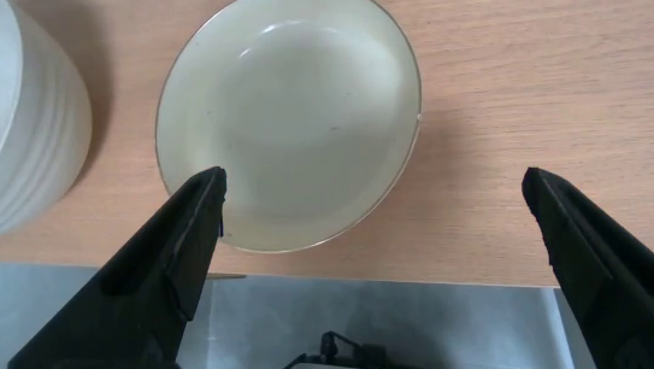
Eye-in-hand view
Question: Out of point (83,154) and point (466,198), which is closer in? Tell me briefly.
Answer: Out of point (83,154) and point (466,198), closest to the camera is point (466,198).

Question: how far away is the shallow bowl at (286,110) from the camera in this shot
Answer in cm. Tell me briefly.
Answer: In this image, the depth of the shallow bowl at (286,110) is roughly 22.3 cm.

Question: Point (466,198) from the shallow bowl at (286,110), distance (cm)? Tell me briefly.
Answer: Taking depth into account, point (466,198) and the shallow bowl at (286,110) are 10.8 cm apart.

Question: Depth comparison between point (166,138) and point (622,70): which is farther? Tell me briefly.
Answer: Between point (166,138) and point (622,70), the object deeper in the scene is point (166,138).

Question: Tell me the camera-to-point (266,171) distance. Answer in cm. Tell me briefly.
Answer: Measured from the camera, point (266,171) is 21.5 cm away.

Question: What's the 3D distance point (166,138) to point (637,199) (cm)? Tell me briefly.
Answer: A string stretched from point (166,138) to point (637,199) would measure 23.3 cm.

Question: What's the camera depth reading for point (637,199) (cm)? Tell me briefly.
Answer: The distance from the camera to point (637,199) is 16.3 cm.

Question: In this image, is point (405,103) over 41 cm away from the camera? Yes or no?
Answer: No

